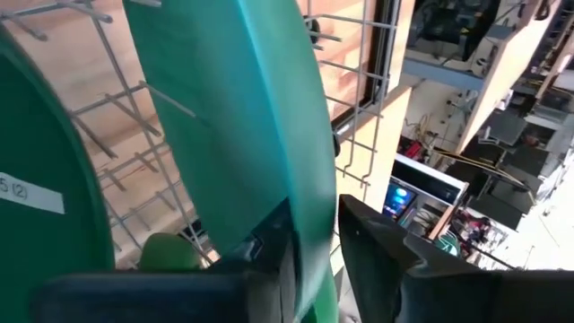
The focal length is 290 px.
Q: Depth of the spot at pixel (x=297, y=149) from the viewer (millimetres)?
A: 86
Q: From where this photo was taken, how far away is the spot at pixel (x=184, y=116) (millimetres)?
A: 217
Q: In this image, which is closer: the spot at pixel (x=400, y=66) or the spot at pixel (x=57, y=214)?
A: spot at pixel (x=57, y=214)
